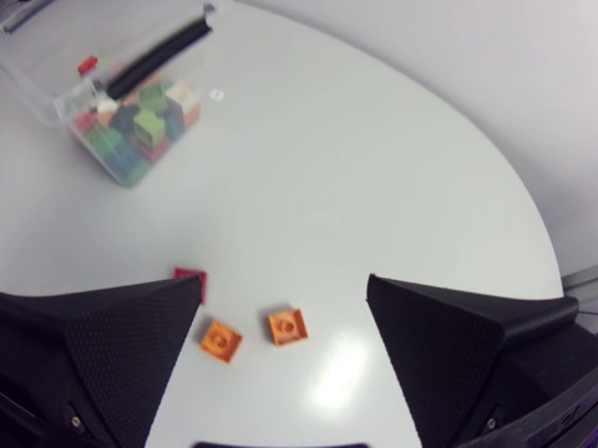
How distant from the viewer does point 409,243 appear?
0.336 metres

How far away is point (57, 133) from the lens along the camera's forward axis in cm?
27.9

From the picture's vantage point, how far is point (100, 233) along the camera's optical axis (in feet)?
0.848

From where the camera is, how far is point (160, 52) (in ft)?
0.518

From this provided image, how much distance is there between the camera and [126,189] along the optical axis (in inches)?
11.07

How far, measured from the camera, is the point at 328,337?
27.9 centimetres

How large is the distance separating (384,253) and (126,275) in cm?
28.9

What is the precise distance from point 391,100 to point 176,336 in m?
0.457

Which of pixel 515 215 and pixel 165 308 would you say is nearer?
pixel 165 308

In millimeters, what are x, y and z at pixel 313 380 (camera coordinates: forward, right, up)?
(261, 16, -161)

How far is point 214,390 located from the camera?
0.775ft

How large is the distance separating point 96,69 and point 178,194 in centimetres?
18.1

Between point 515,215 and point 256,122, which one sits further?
point 515,215

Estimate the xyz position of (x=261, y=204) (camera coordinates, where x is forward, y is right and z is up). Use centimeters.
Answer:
(31.1, -4.2, 2.1)

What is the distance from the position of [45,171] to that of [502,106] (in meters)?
0.769

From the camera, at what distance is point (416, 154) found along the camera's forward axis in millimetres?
388

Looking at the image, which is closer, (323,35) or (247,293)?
(247,293)
